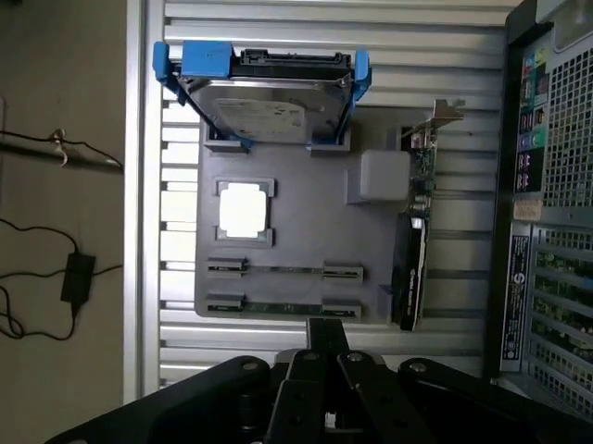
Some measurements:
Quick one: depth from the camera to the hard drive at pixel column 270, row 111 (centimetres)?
24.4 cm.

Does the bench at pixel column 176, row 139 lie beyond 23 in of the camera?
no

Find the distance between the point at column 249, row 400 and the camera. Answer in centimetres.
Looks like 9.6 cm.

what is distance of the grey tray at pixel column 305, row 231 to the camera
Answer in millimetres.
The grey tray at pixel column 305, row 231 sits about 349 mm away.

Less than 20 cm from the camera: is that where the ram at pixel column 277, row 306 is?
no

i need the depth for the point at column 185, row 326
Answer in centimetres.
Approximately 36.7 cm.

